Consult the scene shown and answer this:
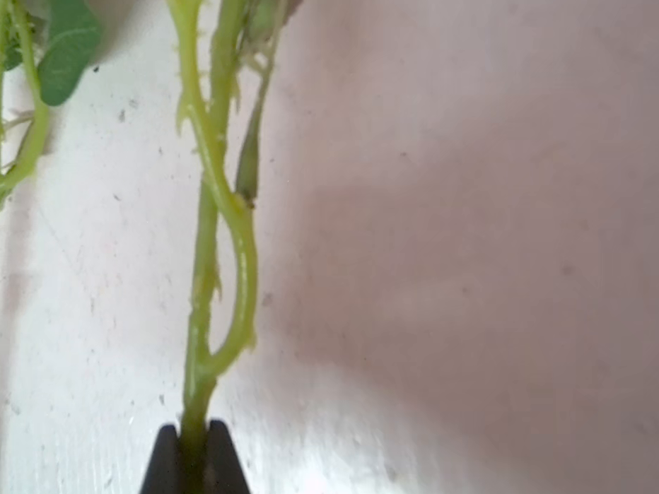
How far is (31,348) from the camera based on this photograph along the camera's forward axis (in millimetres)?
141

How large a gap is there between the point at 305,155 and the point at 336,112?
0.01 meters

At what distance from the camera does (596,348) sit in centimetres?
10.7

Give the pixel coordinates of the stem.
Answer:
(200, 270)

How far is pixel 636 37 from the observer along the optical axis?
0.10m

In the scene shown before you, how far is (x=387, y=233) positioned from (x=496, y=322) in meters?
0.03

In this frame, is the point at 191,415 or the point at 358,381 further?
the point at 358,381

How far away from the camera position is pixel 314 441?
0.406 ft

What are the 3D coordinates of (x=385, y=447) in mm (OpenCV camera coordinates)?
(10, 41, 120)

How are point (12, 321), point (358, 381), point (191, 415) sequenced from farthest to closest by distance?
point (12, 321) → point (358, 381) → point (191, 415)

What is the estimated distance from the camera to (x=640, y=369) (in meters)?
0.11

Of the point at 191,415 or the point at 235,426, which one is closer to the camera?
the point at 191,415

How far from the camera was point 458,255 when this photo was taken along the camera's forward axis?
10.9 centimetres

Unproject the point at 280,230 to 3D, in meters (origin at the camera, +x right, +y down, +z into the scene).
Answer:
(-0.013, -0.004, 0.117)

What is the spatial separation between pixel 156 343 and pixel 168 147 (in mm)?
52

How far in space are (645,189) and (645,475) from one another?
0.154ft

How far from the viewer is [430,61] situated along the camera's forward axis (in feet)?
0.34

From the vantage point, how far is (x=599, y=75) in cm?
9.9
